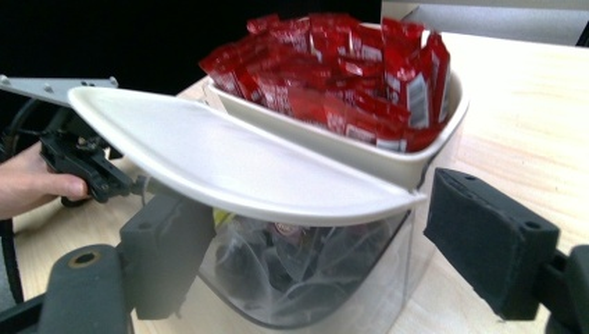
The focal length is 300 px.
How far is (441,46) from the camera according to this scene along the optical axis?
135mm

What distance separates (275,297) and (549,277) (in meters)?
0.113

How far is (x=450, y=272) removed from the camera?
0.707 feet

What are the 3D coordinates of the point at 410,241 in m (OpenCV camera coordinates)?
(0.056, 0.036, 0.145)

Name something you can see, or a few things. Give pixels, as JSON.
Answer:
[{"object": "clear wall", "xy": [313, 277]}, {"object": "white lid", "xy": [229, 160]}]

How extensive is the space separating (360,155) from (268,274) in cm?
7.6

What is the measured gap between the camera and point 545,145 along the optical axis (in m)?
0.269

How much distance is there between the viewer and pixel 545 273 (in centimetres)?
6.5

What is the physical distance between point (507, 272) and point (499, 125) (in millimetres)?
283

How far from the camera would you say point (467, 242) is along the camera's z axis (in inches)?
3.18

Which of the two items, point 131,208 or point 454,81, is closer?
point 454,81

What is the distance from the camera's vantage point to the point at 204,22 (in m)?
0.878

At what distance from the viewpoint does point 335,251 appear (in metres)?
0.139

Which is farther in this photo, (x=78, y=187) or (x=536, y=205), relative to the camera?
(x=78, y=187)

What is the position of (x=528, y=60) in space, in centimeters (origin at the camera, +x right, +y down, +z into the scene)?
(28.0, -12.7, 35.8)

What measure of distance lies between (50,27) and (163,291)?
0.841 m

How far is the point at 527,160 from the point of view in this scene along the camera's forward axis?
263mm

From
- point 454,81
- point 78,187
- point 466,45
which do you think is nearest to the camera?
point 454,81
